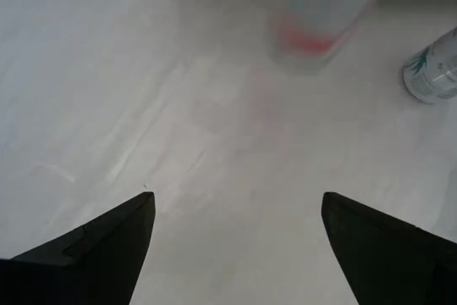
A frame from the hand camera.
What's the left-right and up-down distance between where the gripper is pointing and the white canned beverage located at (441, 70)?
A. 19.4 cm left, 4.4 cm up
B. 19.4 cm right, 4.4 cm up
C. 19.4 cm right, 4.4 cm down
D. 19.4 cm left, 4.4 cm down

B

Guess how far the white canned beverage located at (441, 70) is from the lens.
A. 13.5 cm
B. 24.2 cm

B

